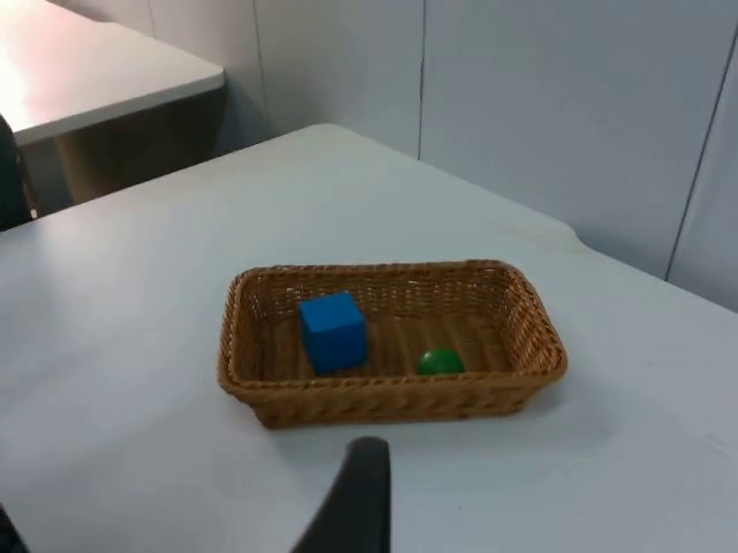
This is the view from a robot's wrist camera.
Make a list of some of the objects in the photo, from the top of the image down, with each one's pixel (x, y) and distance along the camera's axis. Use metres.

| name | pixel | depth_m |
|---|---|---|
| brown wicker basket | [487, 311] | 0.727 |
| blue cube | [333, 328] | 0.627 |
| green ball | [435, 362] | 0.613 |

